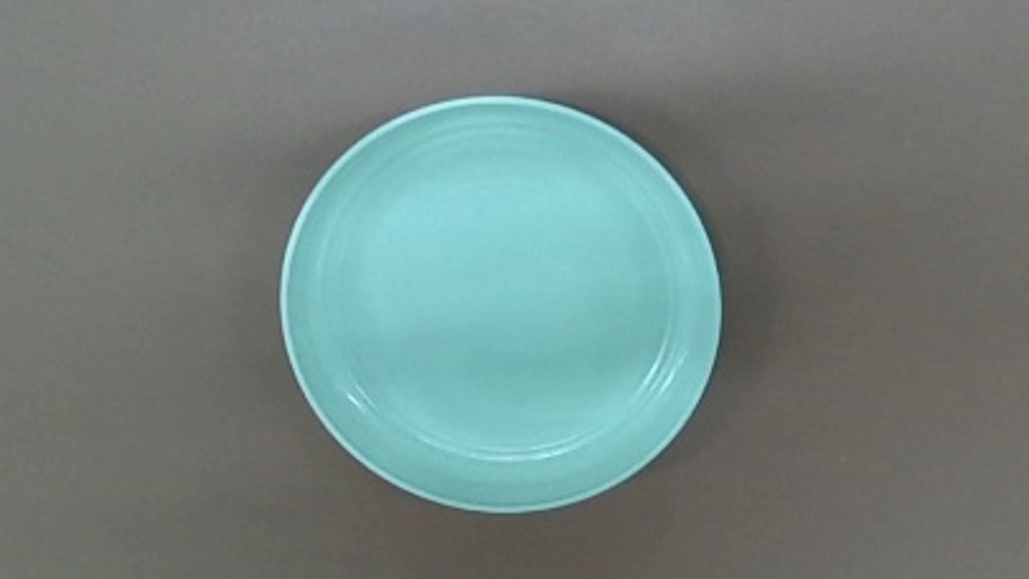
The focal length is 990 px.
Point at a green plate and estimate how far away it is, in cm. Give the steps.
Pixel: (504, 293)
Opposite edges: (348, 152), (651, 455)
Size in pixels = √((651 − 348)² + (455 − 152)²) = 429 px
Real size ≈ 19.5 cm
Depth = focal length × real size ÷ size in pixels = 990 × 19.5 ÷ 429 = 45.0 cm
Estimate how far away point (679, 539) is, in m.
0.50
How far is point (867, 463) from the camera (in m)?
0.49
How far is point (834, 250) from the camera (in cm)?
45.8
